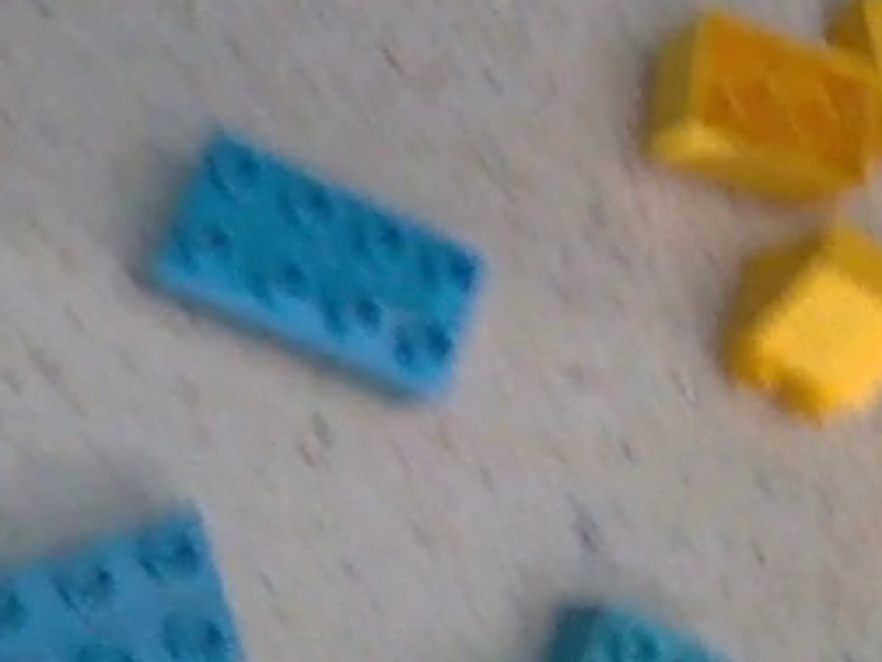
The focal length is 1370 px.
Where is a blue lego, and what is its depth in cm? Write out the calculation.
Location: (316, 260)
Opposite edges: (172, 203), (464, 339)
Size in pixels = sqrt((464 - 172)**2 + (339 - 203)**2) = 322 px
Actual size ~ 6.4 cm
Distance from the camera = focal length * actual size / size in pixels = 1370 * 6.4 / 322 = 27.2 cm
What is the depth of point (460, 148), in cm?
30.7
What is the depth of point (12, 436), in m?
0.264
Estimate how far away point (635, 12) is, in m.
0.330
